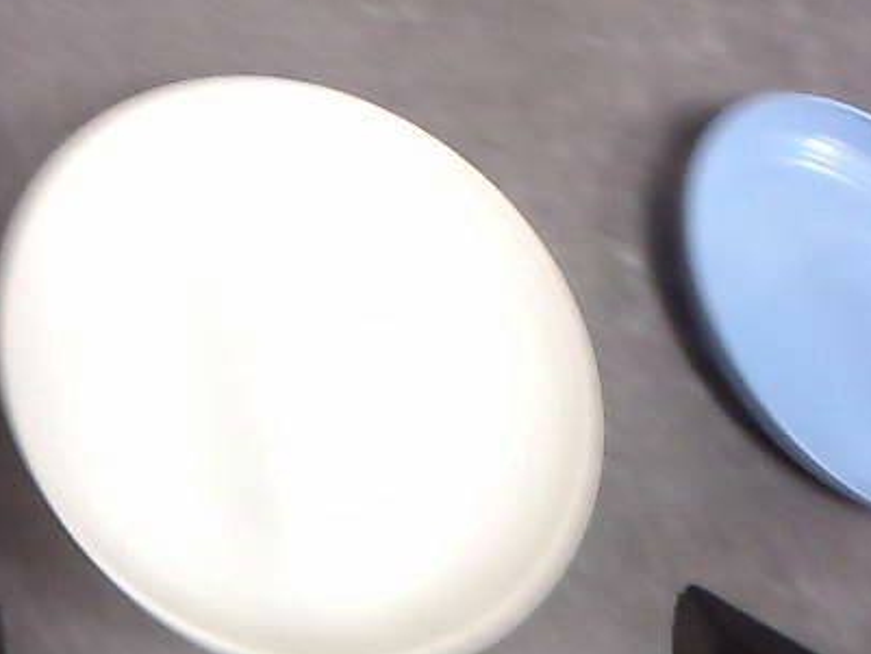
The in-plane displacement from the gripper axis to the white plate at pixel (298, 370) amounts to 1in to the left and 2in down.
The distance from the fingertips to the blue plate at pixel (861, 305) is 16in.
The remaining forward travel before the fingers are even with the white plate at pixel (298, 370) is 9in.
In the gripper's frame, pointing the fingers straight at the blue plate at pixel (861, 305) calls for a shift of 9in to the right and 2in down.
